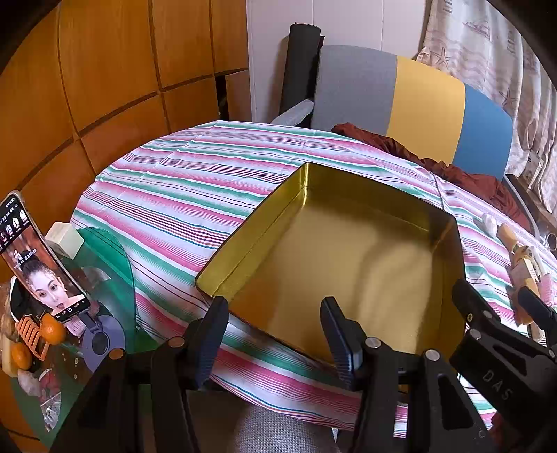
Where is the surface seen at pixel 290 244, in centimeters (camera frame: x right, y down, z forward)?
(2.4, 0.0, 29.2)

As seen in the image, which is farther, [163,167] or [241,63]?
[241,63]

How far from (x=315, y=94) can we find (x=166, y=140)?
2.409 feet

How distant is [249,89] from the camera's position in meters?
1.15

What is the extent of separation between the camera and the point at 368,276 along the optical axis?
254 mm

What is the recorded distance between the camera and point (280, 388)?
18.3 cm

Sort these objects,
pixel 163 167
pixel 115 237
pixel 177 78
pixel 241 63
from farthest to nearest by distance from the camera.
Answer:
pixel 241 63 → pixel 177 78 → pixel 163 167 → pixel 115 237

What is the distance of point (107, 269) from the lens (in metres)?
0.27

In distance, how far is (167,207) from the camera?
13.85 inches

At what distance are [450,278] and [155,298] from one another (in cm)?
39.3

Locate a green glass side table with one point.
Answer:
(115, 264)

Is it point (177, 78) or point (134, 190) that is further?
point (177, 78)

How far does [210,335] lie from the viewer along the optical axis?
8.4cm

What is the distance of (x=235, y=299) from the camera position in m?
0.24

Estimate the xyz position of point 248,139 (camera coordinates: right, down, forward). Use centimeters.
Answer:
(-6.7, -28.2, 52.8)

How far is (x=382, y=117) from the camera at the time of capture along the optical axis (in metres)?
0.78

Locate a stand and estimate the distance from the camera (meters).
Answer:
(103, 344), 0.192 meters

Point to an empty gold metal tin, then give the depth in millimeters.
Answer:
[347,251], 281 millimeters

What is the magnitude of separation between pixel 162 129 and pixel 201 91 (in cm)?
29.8

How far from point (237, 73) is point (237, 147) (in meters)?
0.91
